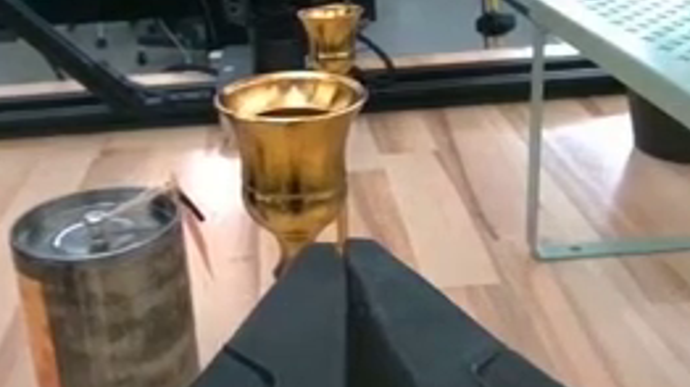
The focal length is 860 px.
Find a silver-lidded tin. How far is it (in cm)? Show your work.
Position in the image: (98, 240)
Endpoints: (28, 329), (191, 299)
Size in pixels = √((191 − 28)² + (329 − 299)²) = 166 px
True size ≈ 7.0 cm
Depth = focal length × true size ÷ size in pixels = 860 × 7.0 ÷ 166 = 36.3 cm
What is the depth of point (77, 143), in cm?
74.2
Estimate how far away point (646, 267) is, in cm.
47.6
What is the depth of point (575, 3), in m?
0.429
